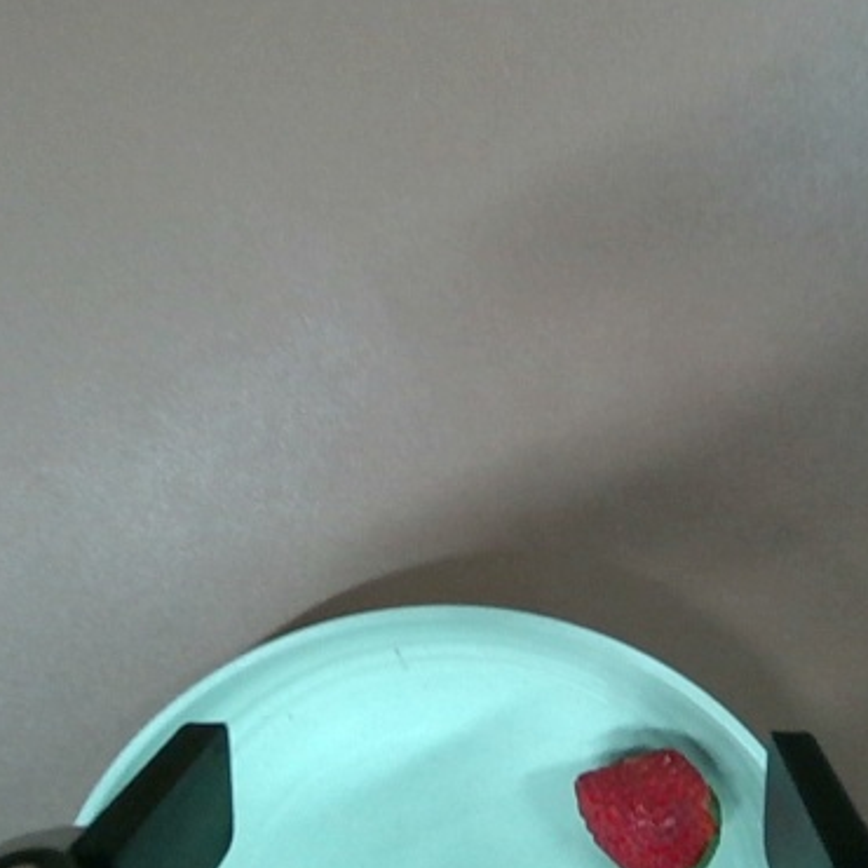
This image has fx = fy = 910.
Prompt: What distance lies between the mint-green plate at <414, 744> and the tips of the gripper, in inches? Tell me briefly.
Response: Estimated at 3.1 inches.

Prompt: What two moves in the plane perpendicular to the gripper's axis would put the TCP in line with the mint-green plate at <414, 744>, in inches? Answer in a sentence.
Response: Go 1.1 inches left and 0.9 inches down.

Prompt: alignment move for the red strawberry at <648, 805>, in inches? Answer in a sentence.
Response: Translate 1.2 inches right and 1.2 inches down.

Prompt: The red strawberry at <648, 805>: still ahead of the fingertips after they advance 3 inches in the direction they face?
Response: No.

